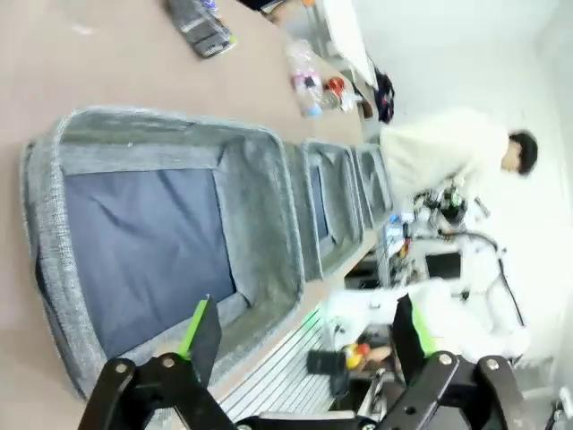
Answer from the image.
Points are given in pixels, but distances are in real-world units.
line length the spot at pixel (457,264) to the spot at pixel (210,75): 109.0 in
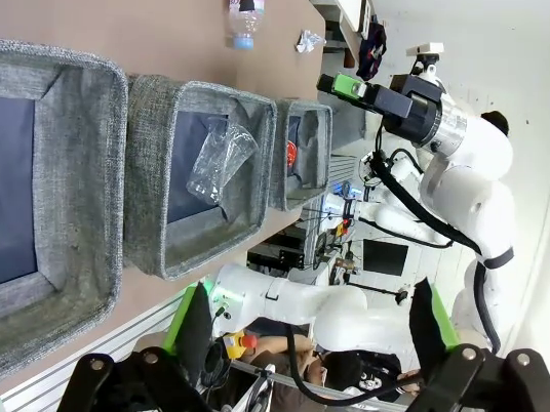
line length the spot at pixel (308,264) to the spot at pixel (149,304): 65.5 in
